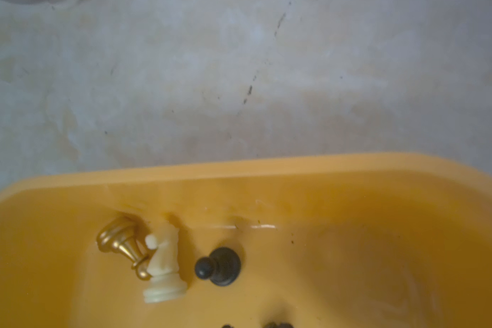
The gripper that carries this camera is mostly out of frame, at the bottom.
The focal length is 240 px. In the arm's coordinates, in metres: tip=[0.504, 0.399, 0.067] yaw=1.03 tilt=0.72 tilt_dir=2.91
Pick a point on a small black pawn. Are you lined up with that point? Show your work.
Small black pawn: at (217, 268)
Spot straight below the gripper: (278, 302)
Error right in the picture ≈ -0.028 m
Error up in the picture ≈ 0.018 m
Picture right, in the arm's axes = (cos(yaw), sin(yaw)) = (cos(1.03), sin(1.03)) = (0.515, 0.857)
Picture up, in the arm's axes = (-sin(yaw), cos(yaw)) = (-0.857, 0.515)
Move = error right × picture right + error up × picture up = -0.028 × (0.515, 0.857) + 0.018 × (-0.857, 0.515) = (-0.030, -0.015) m
Goal = tip + move = (0.504, 0.399) + (-0.030, -0.015) = (0.474, 0.384) m
Length of the move = √((-0.030)² + (-0.015)²) = 0.034 m
Lined up (within 0.02 m)? 0.034 ≥ 0.02, so no
